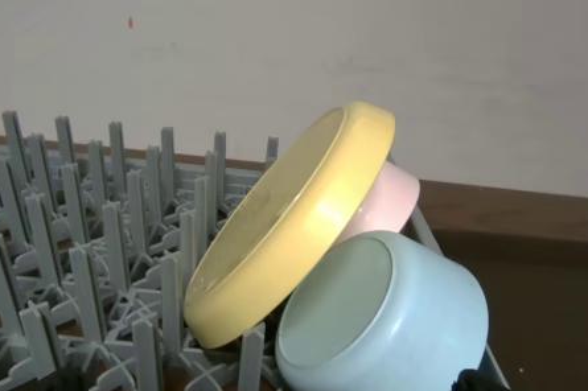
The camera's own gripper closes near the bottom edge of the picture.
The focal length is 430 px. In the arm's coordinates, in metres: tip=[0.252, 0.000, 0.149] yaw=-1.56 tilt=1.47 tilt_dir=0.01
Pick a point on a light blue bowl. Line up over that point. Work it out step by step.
Light blue bowl: pixel (387, 329)
Going straight down, the gripper lands: below the picture
Error right in the picture ≈ 0.058 m
Error up in the picture ≈ 0.078 m
Picture right, in the arm's axes = (cos(yaw), sin(yaw)) = (cos(-1.56), sin(-1.56)) = (0.011, -1.000)
Picture up, in the arm's axes = (-sin(yaw), cos(yaw)) = (1.000, 0.011)
Move = error right × picture right + error up × picture up = 0.058 × (0.011, -1.000) + 0.078 × (1.000, 0.011) = (0.079, -0.057) m
New position = tip + move = (0.252, 0.000) + (0.079, -0.057) = (0.331, -0.057) m
Distance to move = √(0.079² + (-0.057)²) = 0.097 m
Lined up already (within 0.02 m)? 0.097 ≥ 0.02, so no
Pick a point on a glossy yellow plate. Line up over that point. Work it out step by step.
Glossy yellow plate: pixel (295, 217)
Going straight down, the gripper lands: below the picture
Error right in the picture ≈ 0.012 m
Error up in the picture ≈ 0.106 m
Picture right, in the arm's axes = (cos(yaw), sin(yaw)) = (cos(-1.56), sin(-1.56)) = (0.011, -1.000)
Picture up, in the arm's axes = (-sin(yaw), cos(yaw)) = (1.000, 0.011)
Move = error right × picture right + error up × picture up = 0.012 × (0.011, -1.000) + 0.106 × (1.000, 0.011) = (0.106, -0.011) m
New position = tip + move = (0.252, 0.000) + (0.106, -0.011) = (0.358, -0.011) m
Distance to move = √(0.106² + (-0.011)²) = 0.107 m
Lined up already (within 0.02 m)? 0.107 ≥ 0.02, so no
